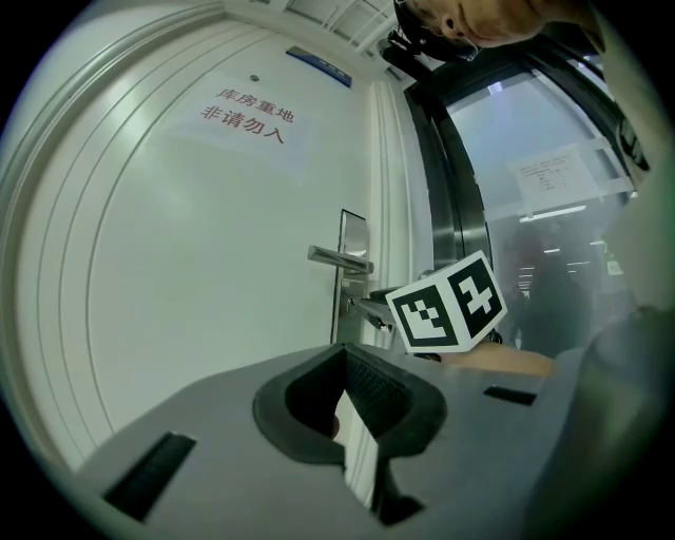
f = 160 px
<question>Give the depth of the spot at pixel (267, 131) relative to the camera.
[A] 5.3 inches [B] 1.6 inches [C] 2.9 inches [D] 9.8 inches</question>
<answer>D</answer>
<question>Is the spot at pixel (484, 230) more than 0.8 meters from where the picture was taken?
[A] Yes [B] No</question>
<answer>B</answer>
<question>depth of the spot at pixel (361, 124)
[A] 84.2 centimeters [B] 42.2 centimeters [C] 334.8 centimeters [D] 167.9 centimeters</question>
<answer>B</answer>
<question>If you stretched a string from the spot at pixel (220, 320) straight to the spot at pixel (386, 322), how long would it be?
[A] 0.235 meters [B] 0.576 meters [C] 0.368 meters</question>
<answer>A</answer>
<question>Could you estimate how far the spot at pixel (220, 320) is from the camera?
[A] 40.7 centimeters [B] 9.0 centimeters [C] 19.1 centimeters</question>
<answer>C</answer>
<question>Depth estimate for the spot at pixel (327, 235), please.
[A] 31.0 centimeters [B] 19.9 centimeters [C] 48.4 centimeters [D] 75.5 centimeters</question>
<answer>A</answer>
